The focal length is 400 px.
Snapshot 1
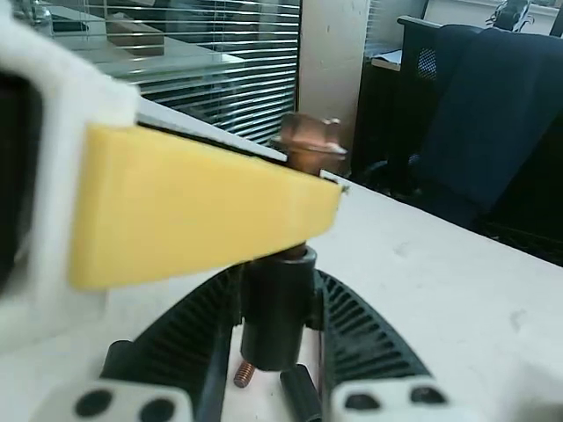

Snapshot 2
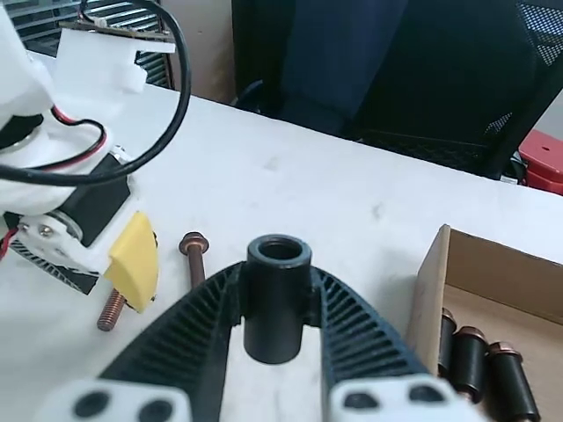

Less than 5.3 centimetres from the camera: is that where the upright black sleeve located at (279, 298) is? Nope
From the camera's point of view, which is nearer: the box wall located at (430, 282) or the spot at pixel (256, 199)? The box wall located at (430, 282)
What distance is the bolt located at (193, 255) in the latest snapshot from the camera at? 27.5 centimetres
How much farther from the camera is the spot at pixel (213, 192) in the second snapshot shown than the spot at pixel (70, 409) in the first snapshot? 28.5 centimetres
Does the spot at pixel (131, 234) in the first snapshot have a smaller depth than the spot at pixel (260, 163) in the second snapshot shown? Yep
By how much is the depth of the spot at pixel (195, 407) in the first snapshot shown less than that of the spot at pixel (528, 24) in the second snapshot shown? 41.4 centimetres
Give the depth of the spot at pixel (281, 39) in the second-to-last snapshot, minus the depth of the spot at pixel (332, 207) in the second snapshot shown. 95.0 centimetres
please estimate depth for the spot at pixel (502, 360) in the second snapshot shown 23.7 centimetres
